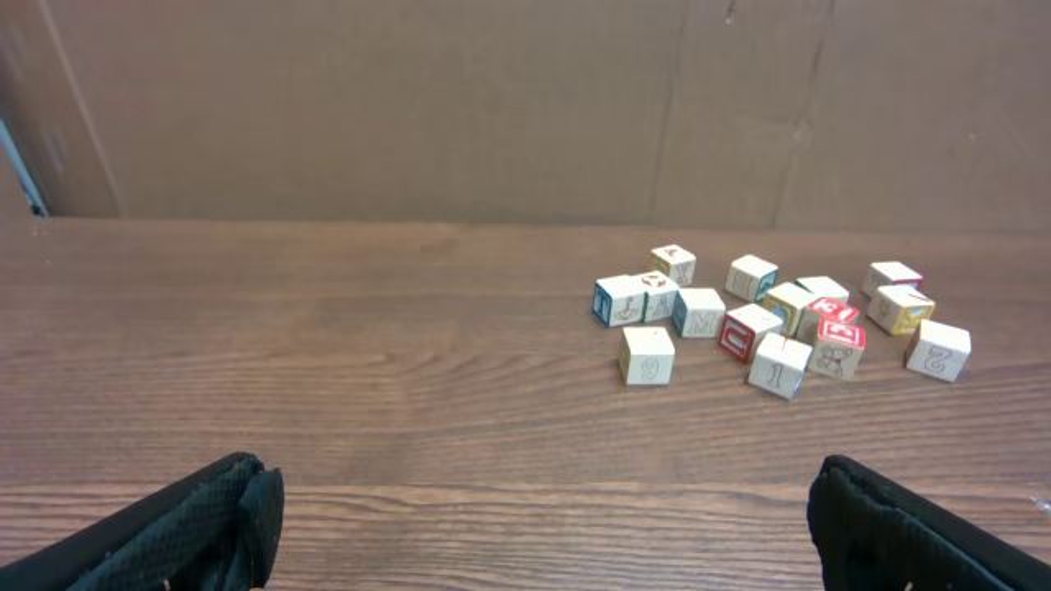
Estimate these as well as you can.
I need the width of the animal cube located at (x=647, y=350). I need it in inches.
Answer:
I'd say 1.4 inches.
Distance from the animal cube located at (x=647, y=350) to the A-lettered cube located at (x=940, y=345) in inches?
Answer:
Looks like 8.3 inches.
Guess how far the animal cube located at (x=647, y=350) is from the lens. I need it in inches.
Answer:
About 14.2 inches.
